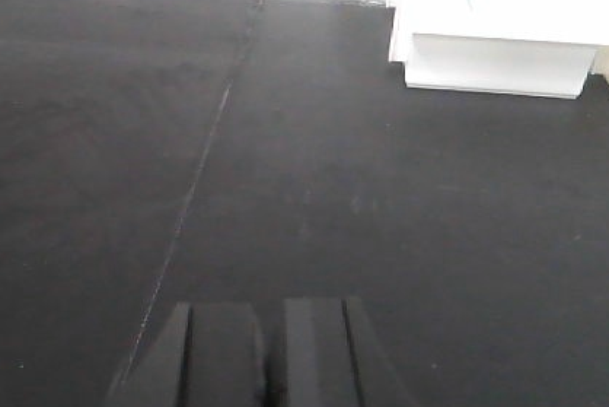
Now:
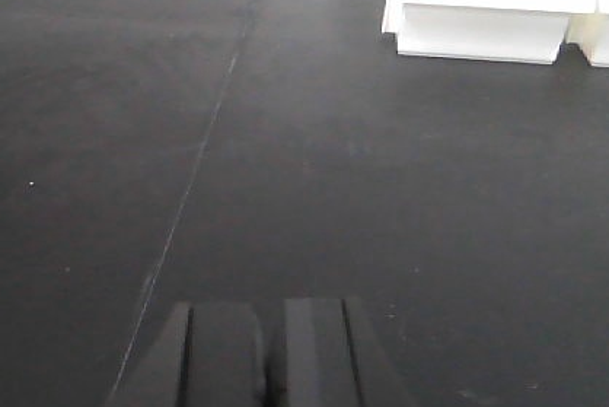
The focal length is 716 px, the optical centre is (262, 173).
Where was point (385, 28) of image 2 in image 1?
[392, 56]
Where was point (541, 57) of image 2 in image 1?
[565, 91]
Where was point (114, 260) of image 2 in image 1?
[80, 349]
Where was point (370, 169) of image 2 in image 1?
[377, 228]
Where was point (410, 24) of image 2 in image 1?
[419, 54]
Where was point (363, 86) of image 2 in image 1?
[368, 125]
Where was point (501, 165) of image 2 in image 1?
[526, 223]
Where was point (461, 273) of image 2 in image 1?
[485, 365]
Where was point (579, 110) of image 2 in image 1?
[608, 153]
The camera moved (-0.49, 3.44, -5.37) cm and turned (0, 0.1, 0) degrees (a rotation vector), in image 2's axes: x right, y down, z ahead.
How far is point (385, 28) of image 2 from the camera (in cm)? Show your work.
In image 1: (392, 56)
Lens distortion: small
With the camera's turn undone = (392, 56) rotated by (0, -0.1, 0) degrees = (391, 56)
Disparity in y = 56 − 28 = 28 px
Pixels from centre = 56 − 173 = -117 px
Depth = (focal length × move down − pixels from centre × move ahead) ÷ disparity = (716 × 3.44 − (-117) × (-5.37)) ÷ 28 = (2463.04 − 628.29) ÷ 28 = 1834.75 ÷ 28 = 65.5 cm
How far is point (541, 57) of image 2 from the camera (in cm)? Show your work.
In image 1: (565, 91)
Lens distortion: small
With the camera's turn undone = (565, 91) rotated by (0, -0.1, 0) degrees = (564, 91)
Disparity in y = 91 − 57 = 34 px
Pixels from centre = 91 − 173 = -82 px
Depth = (focal length × move down − pixels from centre × move ahead) ÷ disparity = (716 × 3.44 − (-82) × (-5.37)) ÷ 34 = (2463.04 − 440.34) ÷ 34 = 2022.7 ÷ 34 = 59.5 cm
